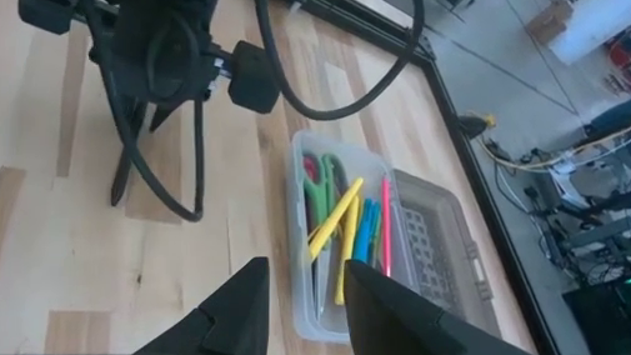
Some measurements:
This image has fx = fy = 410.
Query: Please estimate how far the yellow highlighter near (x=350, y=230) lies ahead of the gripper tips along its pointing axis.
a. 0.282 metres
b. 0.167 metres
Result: a
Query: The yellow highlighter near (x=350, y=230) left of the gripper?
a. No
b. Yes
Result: a
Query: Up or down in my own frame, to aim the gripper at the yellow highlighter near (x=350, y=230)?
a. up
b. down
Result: b
